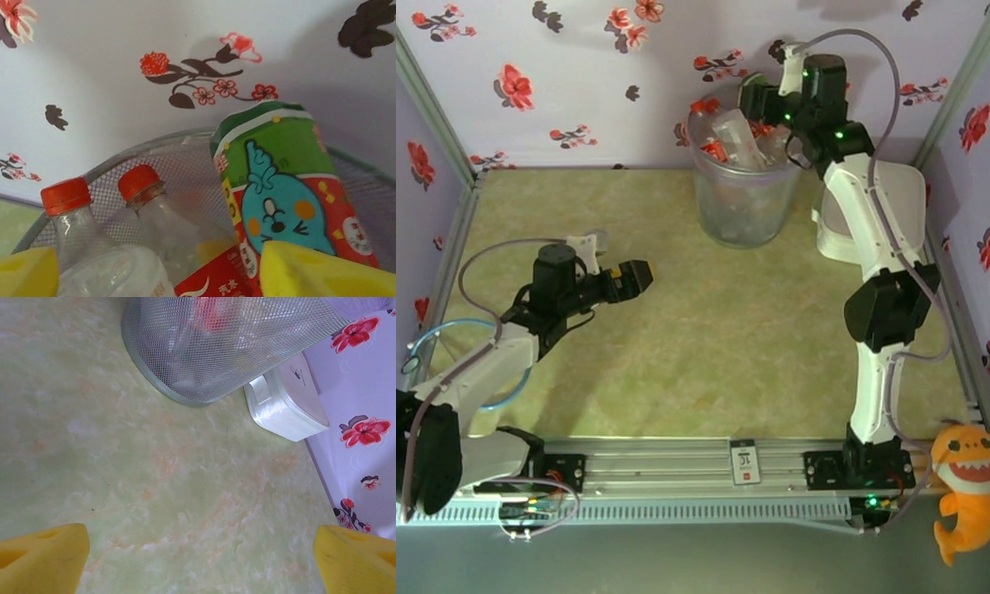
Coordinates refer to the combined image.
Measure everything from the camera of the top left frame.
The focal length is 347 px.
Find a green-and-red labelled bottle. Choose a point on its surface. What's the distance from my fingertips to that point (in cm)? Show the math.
Where the fingertips would meet: pixel (159, 260), depth ≈ 9.3 cm
Green-and-red labelled bottle: pixel (283, 177), depth ≈ 17.0 cm
Forward = object depth - fingertip depth = 17.0 - 9.3 = 7.7 cm
Right of the fingertips ≈ 6.3 cm
Down from the fingertips ≈ -1.1 cm
Total distance = √(forward² + right² + down²) = √(7.7² + 6.3² + (-1.1)²) = 10.0 cm
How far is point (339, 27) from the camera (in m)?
0.228
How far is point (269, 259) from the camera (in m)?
0.087
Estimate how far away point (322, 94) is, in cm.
26.7
